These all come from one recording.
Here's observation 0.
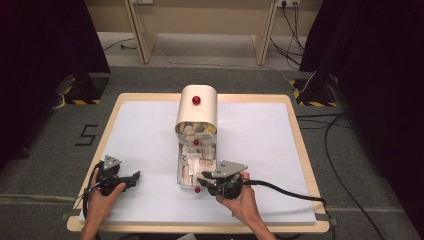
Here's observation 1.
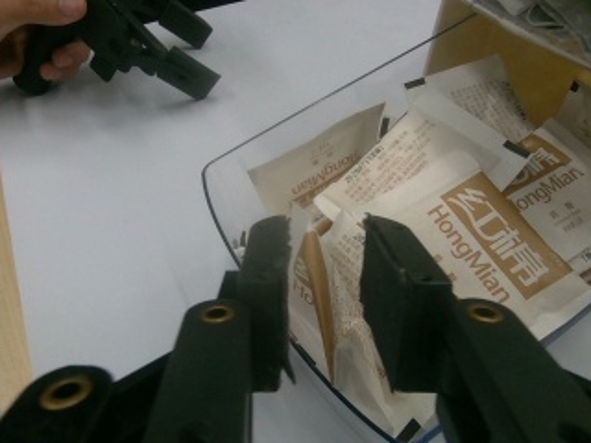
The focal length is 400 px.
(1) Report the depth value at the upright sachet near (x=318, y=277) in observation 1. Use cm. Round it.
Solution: 14
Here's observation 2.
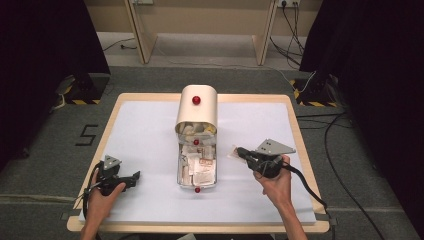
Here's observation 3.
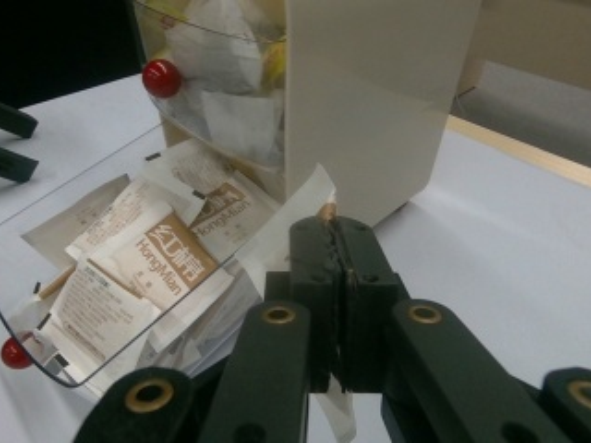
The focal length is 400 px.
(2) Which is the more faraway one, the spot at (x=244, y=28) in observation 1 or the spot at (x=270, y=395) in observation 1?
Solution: spot at (x=244, y=28) in observation 1
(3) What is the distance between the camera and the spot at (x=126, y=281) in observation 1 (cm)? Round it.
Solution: 19
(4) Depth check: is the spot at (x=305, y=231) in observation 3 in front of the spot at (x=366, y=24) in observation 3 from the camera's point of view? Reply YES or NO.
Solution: YES
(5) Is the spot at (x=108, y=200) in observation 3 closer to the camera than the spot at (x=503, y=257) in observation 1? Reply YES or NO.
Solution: NO
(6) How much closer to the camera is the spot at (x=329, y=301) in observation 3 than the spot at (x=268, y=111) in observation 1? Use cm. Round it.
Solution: 21
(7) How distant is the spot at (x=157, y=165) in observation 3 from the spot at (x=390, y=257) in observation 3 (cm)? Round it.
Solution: 17
